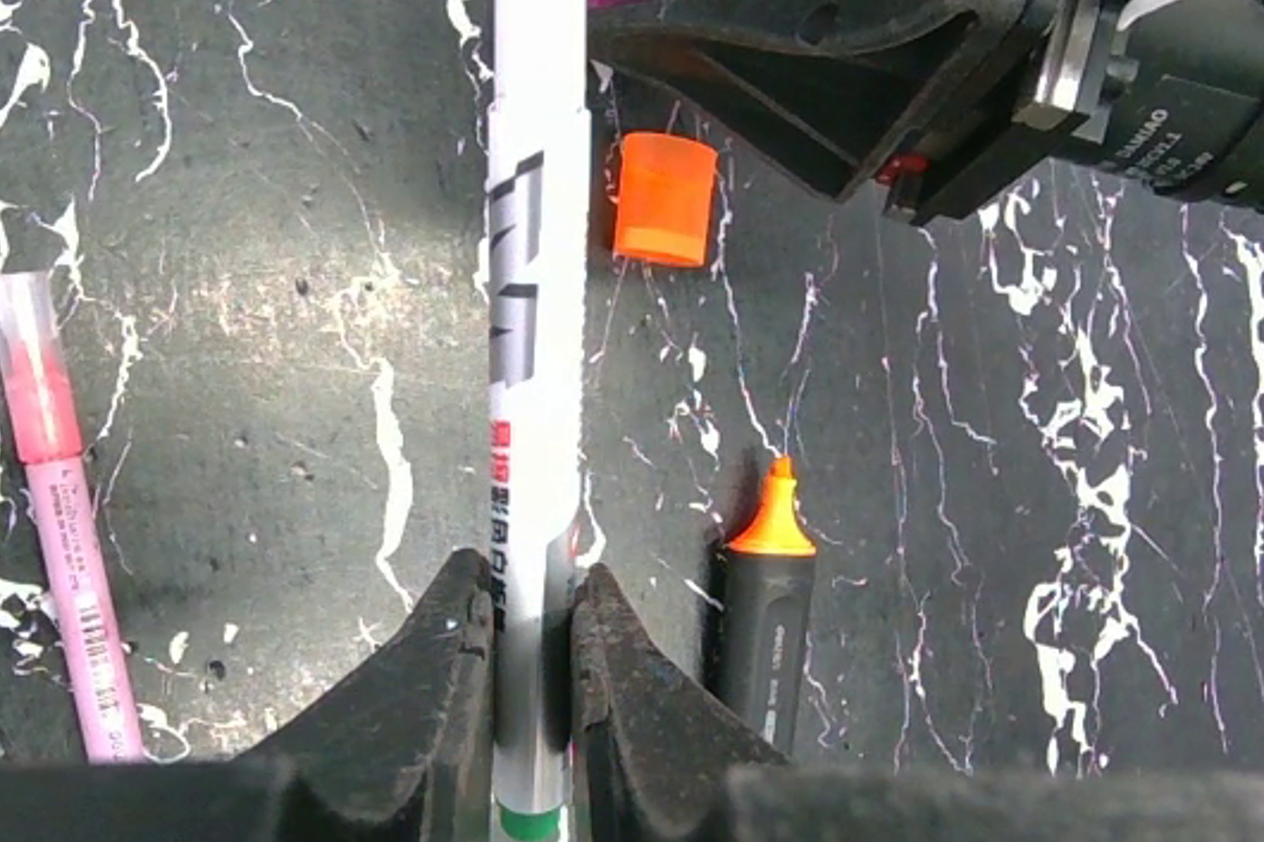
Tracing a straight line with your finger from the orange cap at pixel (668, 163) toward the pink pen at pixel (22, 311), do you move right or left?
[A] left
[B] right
[A]
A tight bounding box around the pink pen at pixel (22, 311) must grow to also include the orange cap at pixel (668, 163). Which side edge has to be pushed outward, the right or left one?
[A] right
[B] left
[A]
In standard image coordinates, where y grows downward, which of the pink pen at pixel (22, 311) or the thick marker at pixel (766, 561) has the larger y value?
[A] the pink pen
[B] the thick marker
[B]
